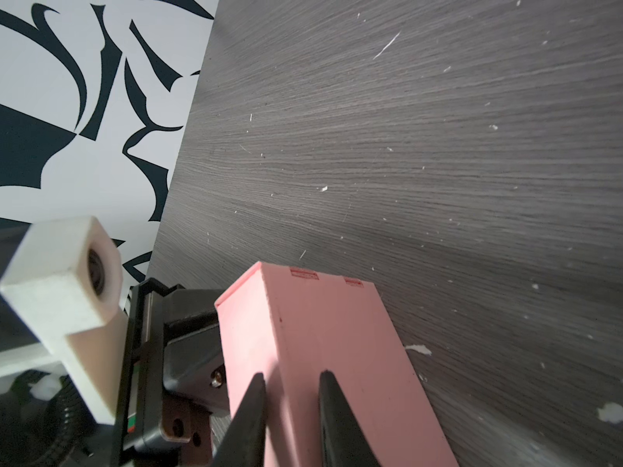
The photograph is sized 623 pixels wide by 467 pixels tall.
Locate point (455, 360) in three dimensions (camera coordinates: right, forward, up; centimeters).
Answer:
(7.7, 14.6, -6.4)

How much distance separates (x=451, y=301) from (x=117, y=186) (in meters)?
0.605

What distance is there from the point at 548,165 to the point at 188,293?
20.0 centimetres

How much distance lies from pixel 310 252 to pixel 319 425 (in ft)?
0.495

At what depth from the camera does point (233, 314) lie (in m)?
0.121

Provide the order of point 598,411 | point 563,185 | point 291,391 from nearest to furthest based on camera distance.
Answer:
point 291,391 < point 598,411 < point 563,185

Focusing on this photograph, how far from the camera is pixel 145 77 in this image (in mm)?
504

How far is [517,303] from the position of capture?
0.441ft

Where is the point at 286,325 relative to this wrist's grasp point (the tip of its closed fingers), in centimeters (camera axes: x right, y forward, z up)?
(-0.3, 1.1, 1.6)

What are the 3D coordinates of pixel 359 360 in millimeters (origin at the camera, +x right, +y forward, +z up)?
(22, 125, -56)

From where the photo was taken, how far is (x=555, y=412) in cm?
11.9

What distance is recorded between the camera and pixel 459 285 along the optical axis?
152mm

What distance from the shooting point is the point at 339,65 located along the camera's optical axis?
24.9 cm

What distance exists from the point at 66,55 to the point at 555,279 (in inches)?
26.64

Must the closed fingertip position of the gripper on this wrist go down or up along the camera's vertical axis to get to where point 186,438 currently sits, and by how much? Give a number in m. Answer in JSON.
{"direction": "down", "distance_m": 0.037}

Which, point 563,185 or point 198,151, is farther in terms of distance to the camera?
point 198,151

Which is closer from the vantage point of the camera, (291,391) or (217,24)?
(291,391)

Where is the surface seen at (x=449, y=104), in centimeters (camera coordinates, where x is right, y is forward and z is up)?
(8.8, 17.5, 7.8)

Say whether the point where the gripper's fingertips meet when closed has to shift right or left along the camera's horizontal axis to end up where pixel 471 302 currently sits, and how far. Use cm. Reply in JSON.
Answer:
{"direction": "right", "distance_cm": 9.3}

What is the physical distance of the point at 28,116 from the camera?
40.2 cm

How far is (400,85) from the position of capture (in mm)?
202

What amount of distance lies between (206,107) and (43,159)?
29.3cm

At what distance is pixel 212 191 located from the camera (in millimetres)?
377

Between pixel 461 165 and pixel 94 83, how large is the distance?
0.606m

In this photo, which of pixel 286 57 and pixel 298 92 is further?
pixel 286 57

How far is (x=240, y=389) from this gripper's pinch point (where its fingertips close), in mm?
26

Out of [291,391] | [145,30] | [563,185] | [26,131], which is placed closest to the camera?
[291,391]
